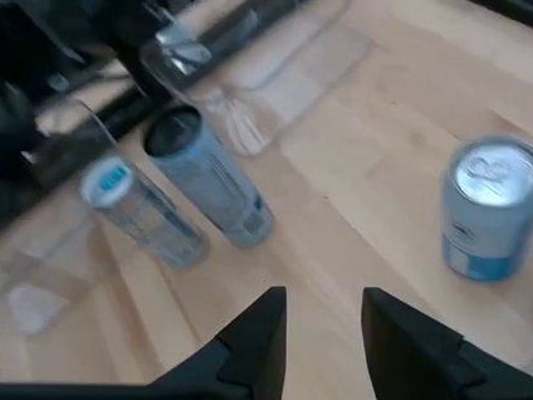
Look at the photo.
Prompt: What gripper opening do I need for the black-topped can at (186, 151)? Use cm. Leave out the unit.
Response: 5.3

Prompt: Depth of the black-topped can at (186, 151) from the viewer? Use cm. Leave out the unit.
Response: 31.6

